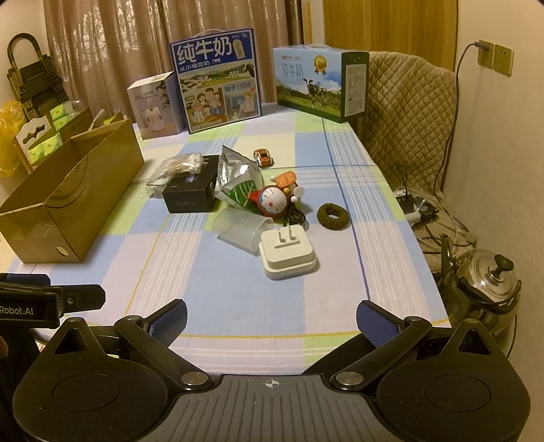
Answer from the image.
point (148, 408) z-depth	1.6 in
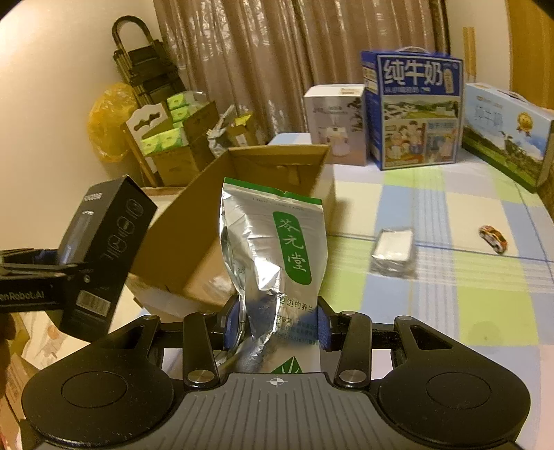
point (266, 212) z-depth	6.0 in
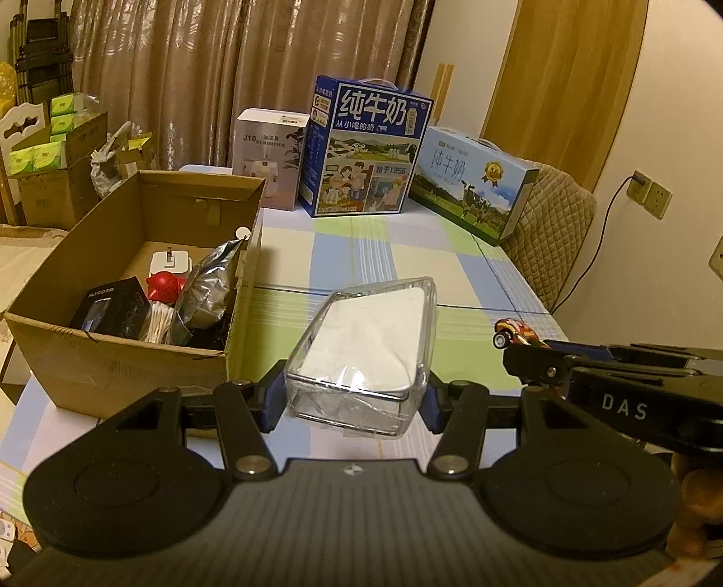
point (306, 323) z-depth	17.2 in
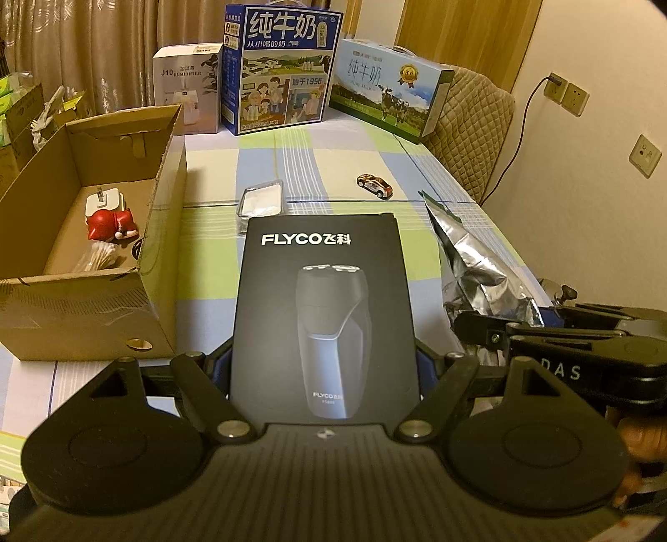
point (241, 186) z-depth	18.9 in
